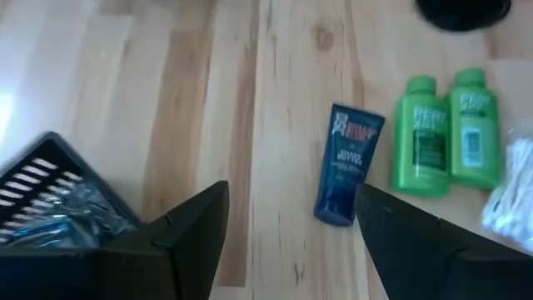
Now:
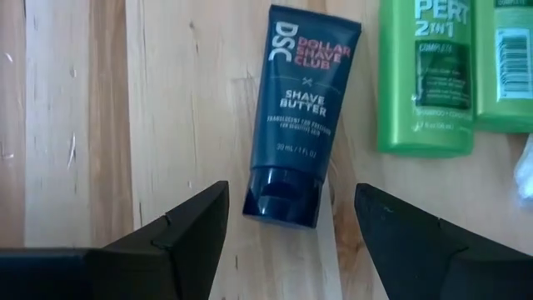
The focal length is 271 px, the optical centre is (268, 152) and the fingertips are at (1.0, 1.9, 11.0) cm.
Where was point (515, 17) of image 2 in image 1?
[472, 122]
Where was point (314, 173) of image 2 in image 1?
[353, 192]
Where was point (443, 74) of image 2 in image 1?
[428, 149]
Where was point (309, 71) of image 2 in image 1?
[353, 141]
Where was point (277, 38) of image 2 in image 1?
[336, 122]
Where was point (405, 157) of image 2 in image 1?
[409, 195]
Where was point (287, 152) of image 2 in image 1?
[340, 180]
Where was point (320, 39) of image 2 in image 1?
[360, 124]
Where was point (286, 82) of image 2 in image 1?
[340, 146]
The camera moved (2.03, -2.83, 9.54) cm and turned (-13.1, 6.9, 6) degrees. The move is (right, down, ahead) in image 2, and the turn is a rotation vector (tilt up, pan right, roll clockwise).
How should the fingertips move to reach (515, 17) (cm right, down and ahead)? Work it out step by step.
Same point in image 1: (472, 122)
Lens distortion: small
Without the rotation = (472, 122) rotated by (13.1, -6.9, -6) degrees = (428, 42)
Shift in x = 428 − 515 = -87 px
Pixels from centre = 428 − 268 = 160 px
Depth = (focal length × move right − pixels from centre × move ahead) / shift = (271 × 2.03 − 160 × 9.54) / (-87) = (550.13 − 1526.4) / (-87) = -976.27 / (-87) = 11.2 cm
Right of the camera = (x − centre x) × depth / focal length = (515 − 268) × 11.2 / 271 = 10.2 cm
Down from the camera = (y − centre y) × depth / focal length = (17 − 152) × 11.2 / 271 = -5.6 cm
From the fingertips = (right, down, depth) − fingertips = (10.2, -5.6, 11.2) − (1.0, 1.9, 11.0) = (9.2, -7.5, 0.2) cm
Between the fingers? no
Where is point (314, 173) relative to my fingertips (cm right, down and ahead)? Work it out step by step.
Same point in image 1: (353, 192)
Lens distortion: small
Without the rotation = (353, 192) rotated by (13.1, -6.9, -6) degrees = (318, 122)
Shift in y = 122 − 173 = -51 px
Pixels from centre = 122 − 152 = -30 px
Depth = (focal length × move down − pixels from centre × move ahead) / shift = (271 × (-2.83) − (-30) × 9.54) / (-51) = (-766.93 − (-286.2)) / (-51) = -480.73 / (-51) = 9.4 cm
Right of the camera = (x − centre x) × depth / focal length = (314 − 268) × 9.4 / 271 = 1.6 cm
Down from the camera = (y − centre y) × depth / focal length = (173 − 152) × 9.4 / 271 = 0.7 cm
From the fingertips = (right, down, depth) − fingertips = (1.6, 0.7, 9.4) − (1.0, 1.9, 11.0) = (0.6, -1.2, -1.6) cm
Between the fingers? maybe
